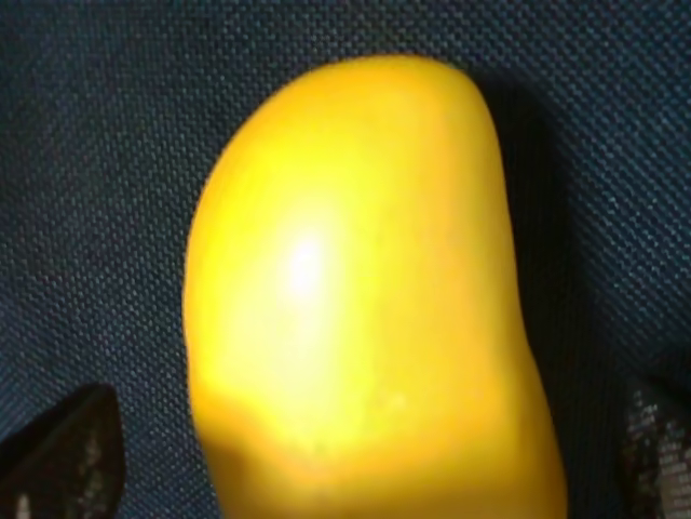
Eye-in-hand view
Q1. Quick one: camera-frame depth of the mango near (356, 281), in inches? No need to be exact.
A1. The camera is 4 inches from the mango near (356, 281).

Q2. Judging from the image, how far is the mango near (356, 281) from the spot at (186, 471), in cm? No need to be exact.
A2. 10 centimeters

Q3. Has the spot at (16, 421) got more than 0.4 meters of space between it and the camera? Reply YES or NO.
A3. NO

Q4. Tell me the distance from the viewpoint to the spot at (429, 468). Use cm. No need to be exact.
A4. Estimated at 10 centimeters.

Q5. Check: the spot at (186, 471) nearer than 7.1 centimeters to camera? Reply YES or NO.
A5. NO

